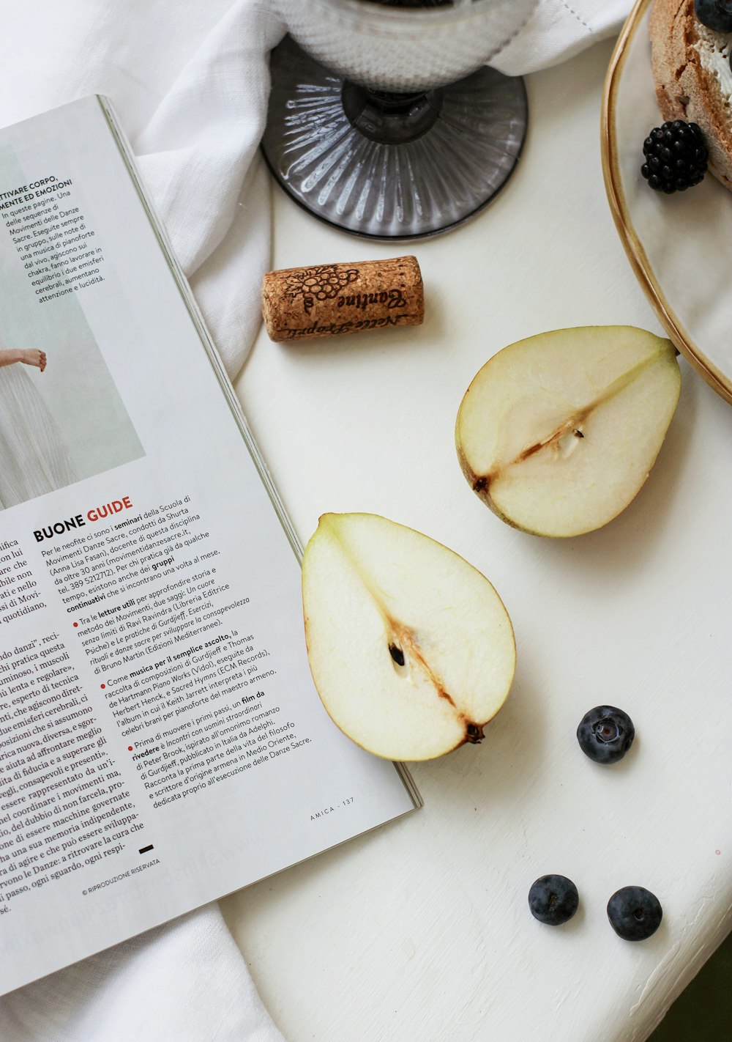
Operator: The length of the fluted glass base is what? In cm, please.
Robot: Maybe 7.7 cm.
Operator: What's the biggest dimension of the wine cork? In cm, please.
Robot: It comes to about 4.6 cm.
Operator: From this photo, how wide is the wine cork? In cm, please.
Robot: I'd say 1.9 cm.
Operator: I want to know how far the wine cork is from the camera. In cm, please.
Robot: Roughly 32.1 cm from the viewpoint.
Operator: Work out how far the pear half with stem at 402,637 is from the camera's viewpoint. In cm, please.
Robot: Its depth is about 31.2 cm.
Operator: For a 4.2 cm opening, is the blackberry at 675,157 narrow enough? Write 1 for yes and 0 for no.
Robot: 1
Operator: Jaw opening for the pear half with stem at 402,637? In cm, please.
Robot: It's about 5.5 cm across.
